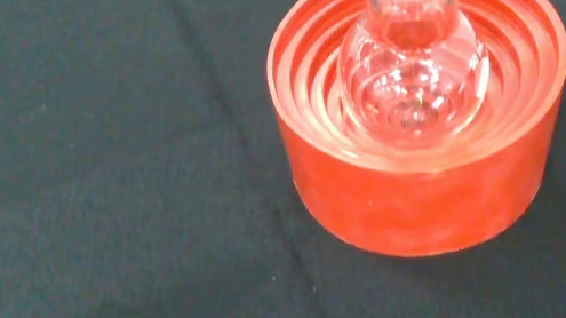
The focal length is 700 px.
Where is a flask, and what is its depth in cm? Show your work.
Position in the image: (413, 60)
Edges: (343, 40), (478, 40)
Size in pixels = 478 - 343 = 135 px
True size ≈ 4.2 cm
Distance from the camera = focal length · true size / size in pixels = 700 · 4.2 / 135 = 21.8 cm
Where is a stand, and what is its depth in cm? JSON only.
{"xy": [417, 183], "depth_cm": 20.1}
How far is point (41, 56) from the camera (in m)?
0.32
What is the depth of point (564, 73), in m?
0.21
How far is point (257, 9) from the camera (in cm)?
31.9
